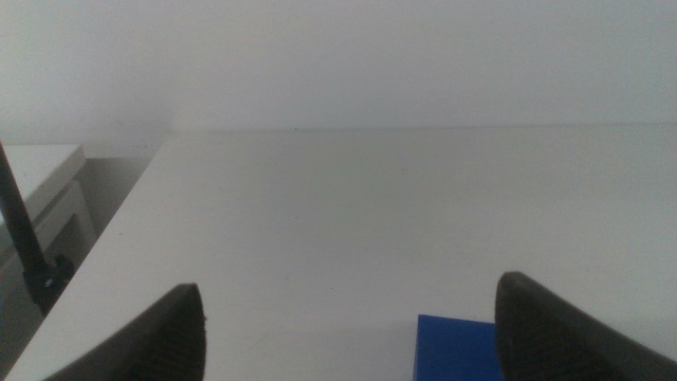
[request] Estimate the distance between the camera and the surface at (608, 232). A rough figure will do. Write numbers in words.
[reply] forty-two centimetres
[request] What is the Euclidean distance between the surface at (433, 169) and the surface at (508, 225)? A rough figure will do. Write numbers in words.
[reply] thirteen centimetres
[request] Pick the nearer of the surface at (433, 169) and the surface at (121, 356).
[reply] the surface at (121, 356)
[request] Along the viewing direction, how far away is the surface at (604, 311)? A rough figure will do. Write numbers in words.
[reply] thirty-four centimetres
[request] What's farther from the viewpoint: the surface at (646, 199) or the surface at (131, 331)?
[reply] the surface at (646, 199)
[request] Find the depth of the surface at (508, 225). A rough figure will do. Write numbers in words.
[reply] forty-three centimetres
